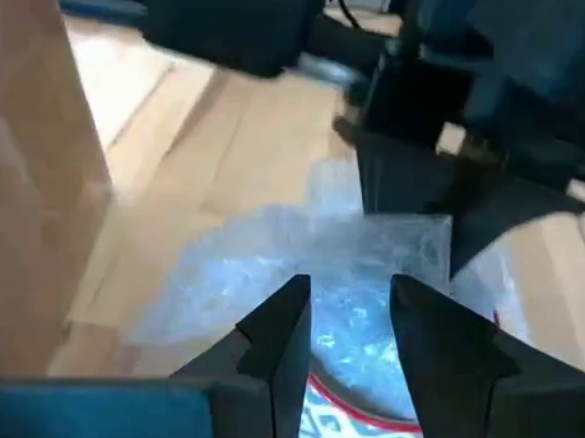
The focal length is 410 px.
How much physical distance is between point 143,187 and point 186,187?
3.1 centimetres

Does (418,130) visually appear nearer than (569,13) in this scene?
No

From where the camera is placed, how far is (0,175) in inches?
7.15

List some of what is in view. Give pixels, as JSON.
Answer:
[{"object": "raised wrap", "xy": [342, 247]}]

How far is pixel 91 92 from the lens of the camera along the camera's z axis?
386mm

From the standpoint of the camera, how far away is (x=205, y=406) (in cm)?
3.5

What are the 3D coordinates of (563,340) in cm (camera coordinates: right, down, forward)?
(18.5, 8.3, 26.9)

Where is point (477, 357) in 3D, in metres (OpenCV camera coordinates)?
(0.029, 0.021, 0.062)

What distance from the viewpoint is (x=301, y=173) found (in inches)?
13.60

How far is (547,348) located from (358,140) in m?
0.232

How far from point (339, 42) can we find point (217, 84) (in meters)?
0.321

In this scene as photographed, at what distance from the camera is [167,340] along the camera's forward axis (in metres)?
0.241

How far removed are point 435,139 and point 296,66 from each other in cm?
4.8

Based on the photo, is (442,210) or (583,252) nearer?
(442,210)

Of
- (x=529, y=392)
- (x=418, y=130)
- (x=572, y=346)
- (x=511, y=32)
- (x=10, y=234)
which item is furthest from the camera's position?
(x=572, y=346)

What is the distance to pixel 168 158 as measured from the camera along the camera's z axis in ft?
1.116

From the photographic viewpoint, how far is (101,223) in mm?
289

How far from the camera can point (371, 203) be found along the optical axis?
5.47 inches
